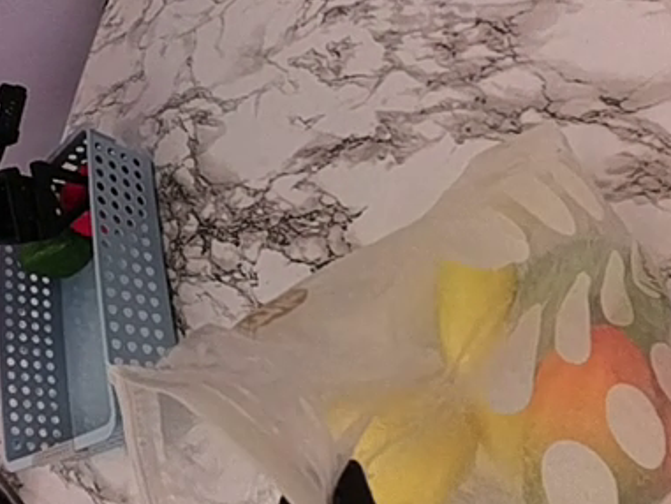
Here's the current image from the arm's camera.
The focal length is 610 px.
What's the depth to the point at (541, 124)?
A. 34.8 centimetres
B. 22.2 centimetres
A
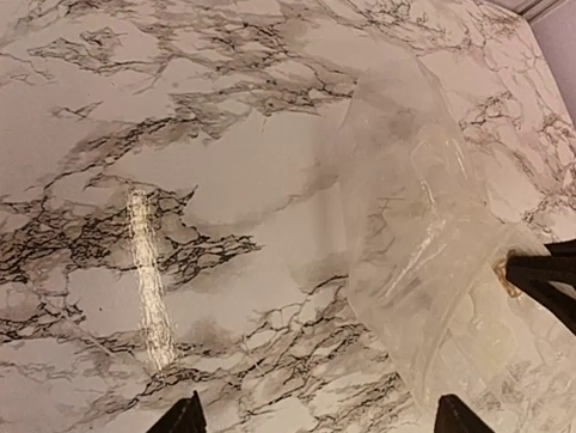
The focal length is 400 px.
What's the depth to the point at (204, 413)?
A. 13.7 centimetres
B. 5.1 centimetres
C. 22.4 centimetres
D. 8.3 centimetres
C
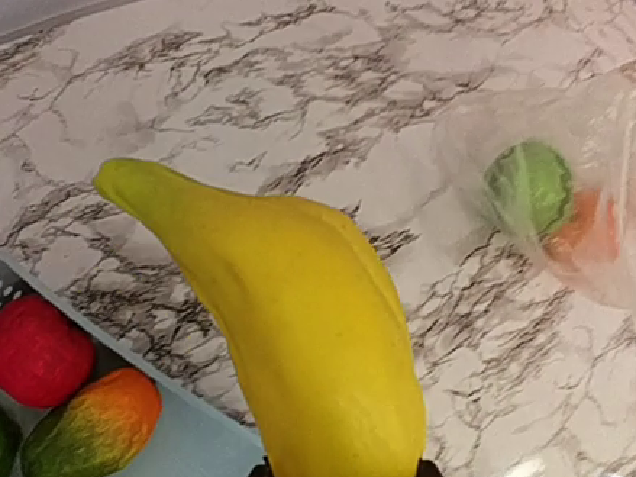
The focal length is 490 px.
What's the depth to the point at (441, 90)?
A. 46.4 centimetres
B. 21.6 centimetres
A
